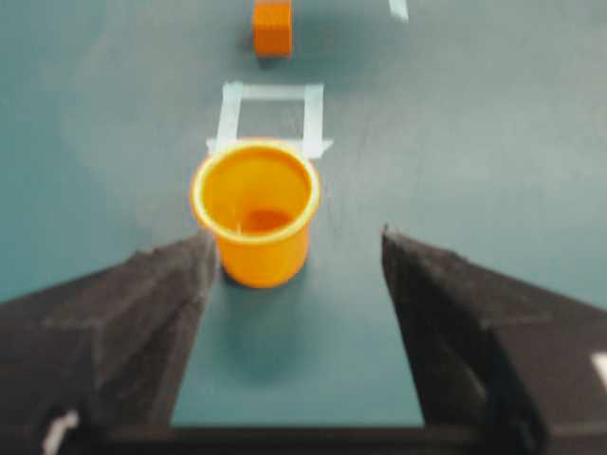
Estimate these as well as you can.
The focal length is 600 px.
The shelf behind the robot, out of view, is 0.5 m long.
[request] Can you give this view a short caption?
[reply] A gripper reaches towards an orange cup on a grey-green surface marked with pale tape.
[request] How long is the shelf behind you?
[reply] 0.5 m long.
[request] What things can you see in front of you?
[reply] I can see an orange cup, a small orange block, strips of pale tape on a grey-green surface, and two dark gripper fingers.
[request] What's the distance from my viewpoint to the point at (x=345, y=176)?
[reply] Approx. 34.0 centimetres.
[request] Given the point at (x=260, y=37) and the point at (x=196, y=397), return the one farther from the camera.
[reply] The point at (x=260, y=37).
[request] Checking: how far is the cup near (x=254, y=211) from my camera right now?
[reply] Approx. 30.8 centimetres.
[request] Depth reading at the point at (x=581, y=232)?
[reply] Approx. 31.2 centimetres.
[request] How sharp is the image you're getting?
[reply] Rather soft and slightly blurry.
